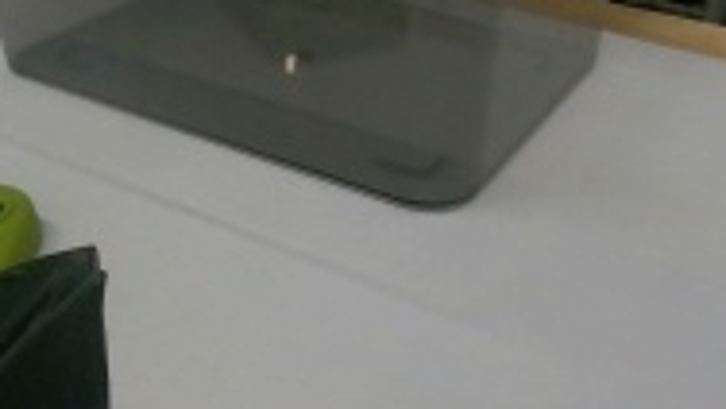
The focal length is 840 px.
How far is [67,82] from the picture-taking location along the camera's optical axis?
0.348 meters

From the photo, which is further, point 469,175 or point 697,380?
point 469,175

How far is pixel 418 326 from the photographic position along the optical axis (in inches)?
9.34

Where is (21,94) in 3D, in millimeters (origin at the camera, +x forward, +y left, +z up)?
(351, 143, 46)

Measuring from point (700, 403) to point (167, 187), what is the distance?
0.183 m

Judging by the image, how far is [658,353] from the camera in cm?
23.0

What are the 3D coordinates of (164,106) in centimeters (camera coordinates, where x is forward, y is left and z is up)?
(32.3, 7.6, 3.7)

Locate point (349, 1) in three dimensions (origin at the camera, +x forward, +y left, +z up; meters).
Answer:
(0.259, 0.004, 0.061)

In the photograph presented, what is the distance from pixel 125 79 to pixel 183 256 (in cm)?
10.1

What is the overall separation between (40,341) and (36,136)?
26.6cm

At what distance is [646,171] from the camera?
1.018ft

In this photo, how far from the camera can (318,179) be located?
0.987 feet

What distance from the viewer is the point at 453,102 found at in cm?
26.4

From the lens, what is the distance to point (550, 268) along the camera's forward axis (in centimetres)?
26.0

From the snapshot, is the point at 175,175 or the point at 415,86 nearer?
the point at 415,86

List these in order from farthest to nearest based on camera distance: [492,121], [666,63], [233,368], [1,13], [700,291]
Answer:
[666,63] → [1,13] → [492,121] → [700,291] → [233,368]

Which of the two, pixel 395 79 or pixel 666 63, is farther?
pixel 666 63

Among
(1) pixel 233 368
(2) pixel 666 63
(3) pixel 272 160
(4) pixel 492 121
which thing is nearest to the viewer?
(1) pixel 233 368

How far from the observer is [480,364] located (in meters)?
0.225

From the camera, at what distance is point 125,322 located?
0.771 ft

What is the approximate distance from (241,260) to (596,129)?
159 mm

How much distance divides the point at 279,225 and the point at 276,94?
0.047m

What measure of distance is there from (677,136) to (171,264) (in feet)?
0.664
